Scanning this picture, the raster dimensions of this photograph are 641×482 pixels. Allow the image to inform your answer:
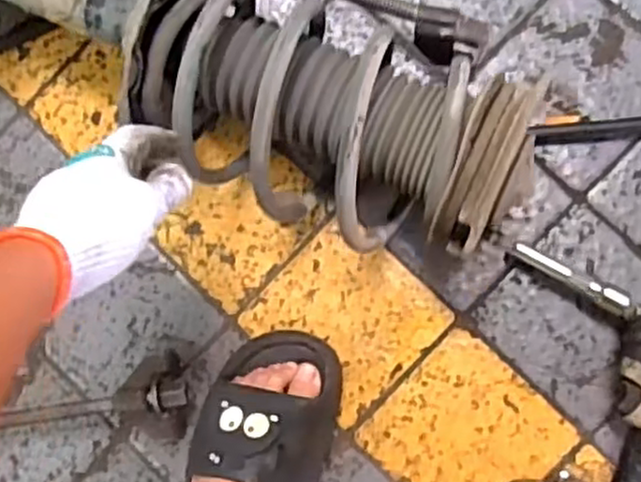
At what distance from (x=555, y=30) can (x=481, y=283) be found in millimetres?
250

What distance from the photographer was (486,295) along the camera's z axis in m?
0.671

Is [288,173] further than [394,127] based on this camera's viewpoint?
Yes

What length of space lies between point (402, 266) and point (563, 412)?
0.195 meters

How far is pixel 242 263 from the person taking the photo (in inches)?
27.64

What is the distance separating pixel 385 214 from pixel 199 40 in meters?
0.232

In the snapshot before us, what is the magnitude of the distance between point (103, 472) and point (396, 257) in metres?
0.349

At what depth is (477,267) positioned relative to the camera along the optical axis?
0.671 m

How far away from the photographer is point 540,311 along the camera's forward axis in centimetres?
66.2

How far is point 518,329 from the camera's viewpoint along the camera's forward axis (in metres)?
0.663

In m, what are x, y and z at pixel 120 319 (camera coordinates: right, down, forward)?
(-0.194, 0.077, 0.705)

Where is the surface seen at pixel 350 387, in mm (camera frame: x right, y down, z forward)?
(28, 137, 674)

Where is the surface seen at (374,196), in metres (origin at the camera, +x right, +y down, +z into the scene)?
(0.050, -0.040, 0.675)

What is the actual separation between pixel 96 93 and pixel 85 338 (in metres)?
0.245

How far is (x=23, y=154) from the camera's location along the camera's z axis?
73.5 centimetres

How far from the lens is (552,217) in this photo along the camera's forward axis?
673 millimetres

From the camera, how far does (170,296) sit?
0.705 meters

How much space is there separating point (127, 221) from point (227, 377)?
0.863 feet

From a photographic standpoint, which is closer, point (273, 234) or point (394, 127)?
point (394, 127)

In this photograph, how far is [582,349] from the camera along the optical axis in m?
0.652

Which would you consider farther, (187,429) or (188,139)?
(187,429)
